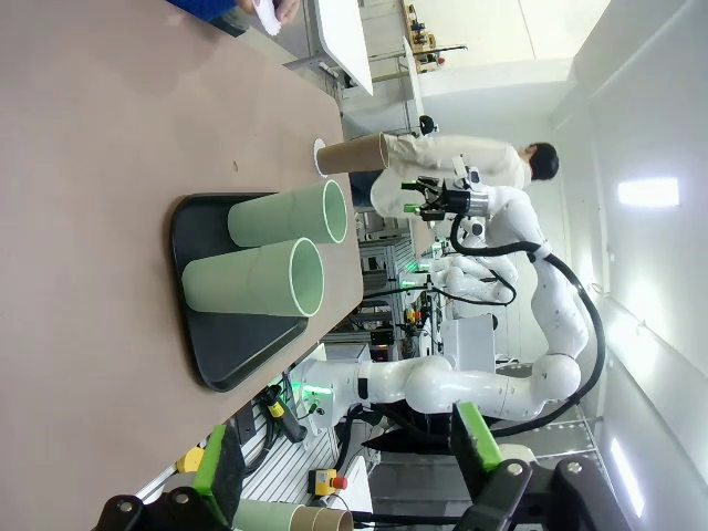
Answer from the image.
> Using a heat-style depth colormap where near is light and far is dark, would the green cup at (277, 279) or the brown cup at (365, 154) be the lighter patch? Answer the brown cup at (365, 154) or the green cup at (277, 279).
The green cup.
> For a person standing where the camera is and facing the same way, which hand, right or left, is nearer to the black tray at (229, 345)?
Left.
> In a camera coordinate system whose z axis points into the scene, would the green cup at (277, 279) sit at a higher z than the brown cup at (365, 154)?
No.
